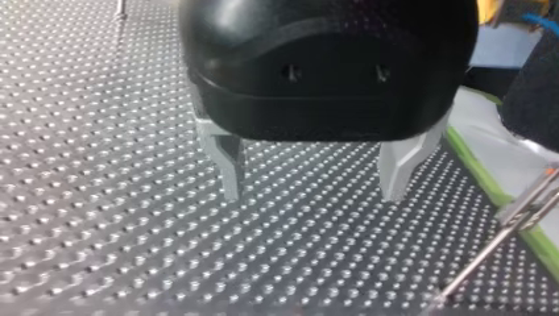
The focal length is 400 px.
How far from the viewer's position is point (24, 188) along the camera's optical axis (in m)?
0.32

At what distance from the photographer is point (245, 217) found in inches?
14.82

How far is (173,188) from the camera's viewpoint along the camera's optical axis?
373mm

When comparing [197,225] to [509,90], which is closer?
[197,225]

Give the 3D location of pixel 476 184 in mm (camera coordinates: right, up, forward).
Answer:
(286, -22, 597)

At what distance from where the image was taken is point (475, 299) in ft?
1.32

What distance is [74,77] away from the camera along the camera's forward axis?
457 millimetres

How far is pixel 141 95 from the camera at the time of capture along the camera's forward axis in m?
0.47

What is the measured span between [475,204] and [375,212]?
18.3cm

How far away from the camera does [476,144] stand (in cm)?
73.7

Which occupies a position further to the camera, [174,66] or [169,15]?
[169,15]

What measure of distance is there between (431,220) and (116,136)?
367 mm

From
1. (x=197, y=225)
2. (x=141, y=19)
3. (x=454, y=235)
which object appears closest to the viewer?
(x=197, y=225)

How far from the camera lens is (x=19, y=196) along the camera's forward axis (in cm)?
30.9

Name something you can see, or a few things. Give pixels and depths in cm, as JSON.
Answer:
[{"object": "thin metal rod", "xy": [528, 206], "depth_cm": 30.6}]

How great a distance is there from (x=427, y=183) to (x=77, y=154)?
1.401 feet

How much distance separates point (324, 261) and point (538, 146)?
2.553ft

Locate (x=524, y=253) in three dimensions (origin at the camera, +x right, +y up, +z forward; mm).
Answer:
(298, -103, 499)
